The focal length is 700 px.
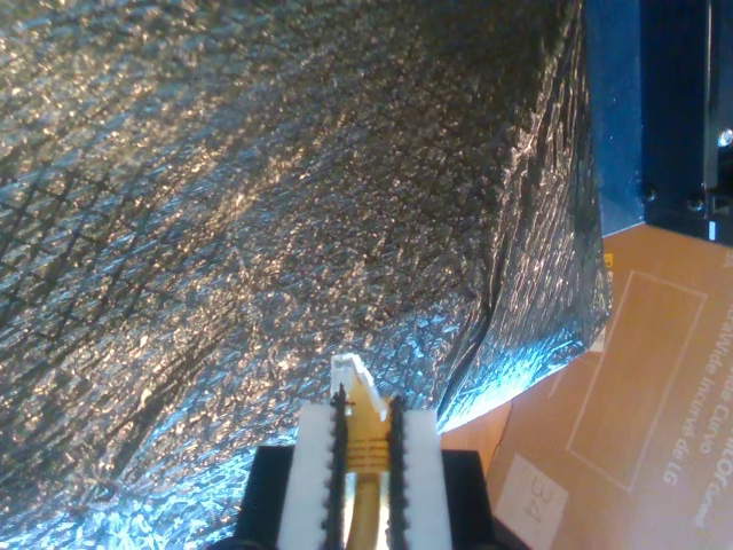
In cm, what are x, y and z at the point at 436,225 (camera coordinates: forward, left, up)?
(28.9, -2.6, 2.0)

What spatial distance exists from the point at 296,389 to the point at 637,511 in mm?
920

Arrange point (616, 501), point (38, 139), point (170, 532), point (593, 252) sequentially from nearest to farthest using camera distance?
point (38, 139), point (170, 532), point (593, 252), point (616, 501)

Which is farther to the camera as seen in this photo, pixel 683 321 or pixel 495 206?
pixel 683 321

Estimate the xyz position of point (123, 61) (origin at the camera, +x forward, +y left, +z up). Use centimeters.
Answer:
(22.7, 8.1, 6.8)

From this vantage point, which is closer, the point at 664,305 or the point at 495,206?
the point at 495,206

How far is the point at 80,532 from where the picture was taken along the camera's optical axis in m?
0.240

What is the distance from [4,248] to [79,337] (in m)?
0.036

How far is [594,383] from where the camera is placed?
114.5 cm

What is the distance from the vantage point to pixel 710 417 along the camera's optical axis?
100.1 cm

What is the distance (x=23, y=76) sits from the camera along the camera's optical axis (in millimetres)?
212

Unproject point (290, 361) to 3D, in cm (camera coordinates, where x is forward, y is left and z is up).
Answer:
(26.5, 3.2, -3.4)

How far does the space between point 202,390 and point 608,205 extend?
0.869ft

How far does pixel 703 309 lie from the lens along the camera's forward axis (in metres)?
1.068

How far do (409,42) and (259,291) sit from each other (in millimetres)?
113

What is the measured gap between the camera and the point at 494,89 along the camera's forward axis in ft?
0.962

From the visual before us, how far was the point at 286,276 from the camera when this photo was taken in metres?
0.259

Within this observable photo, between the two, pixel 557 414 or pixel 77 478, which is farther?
pixel 557 414

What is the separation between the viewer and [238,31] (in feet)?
0.798

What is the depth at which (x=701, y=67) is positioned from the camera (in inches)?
14.41

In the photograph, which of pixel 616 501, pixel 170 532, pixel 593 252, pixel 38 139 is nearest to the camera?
pixel 38 139

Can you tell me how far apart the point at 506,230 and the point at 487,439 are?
1.054 metres

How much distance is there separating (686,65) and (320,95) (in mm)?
222
